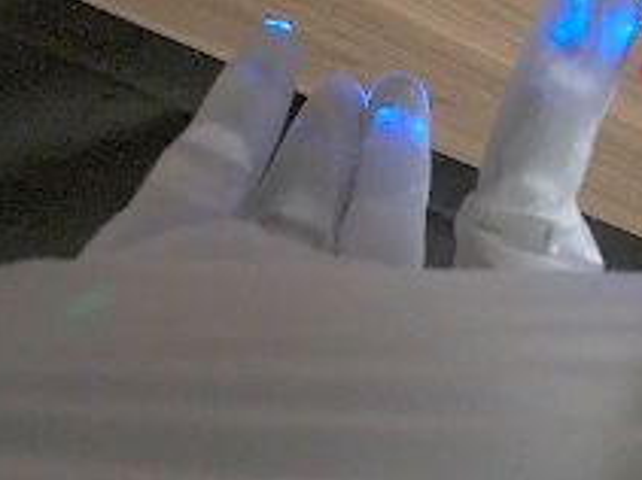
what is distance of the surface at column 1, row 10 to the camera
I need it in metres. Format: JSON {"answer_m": 0.575}
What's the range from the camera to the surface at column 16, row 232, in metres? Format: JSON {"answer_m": 0.557}
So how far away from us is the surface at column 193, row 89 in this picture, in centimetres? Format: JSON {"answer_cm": 58.3}
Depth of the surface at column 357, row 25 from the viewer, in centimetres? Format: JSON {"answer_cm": 46.7}
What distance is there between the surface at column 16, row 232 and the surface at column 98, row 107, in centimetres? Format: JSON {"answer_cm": 10.8}
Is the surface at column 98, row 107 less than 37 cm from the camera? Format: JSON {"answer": false}
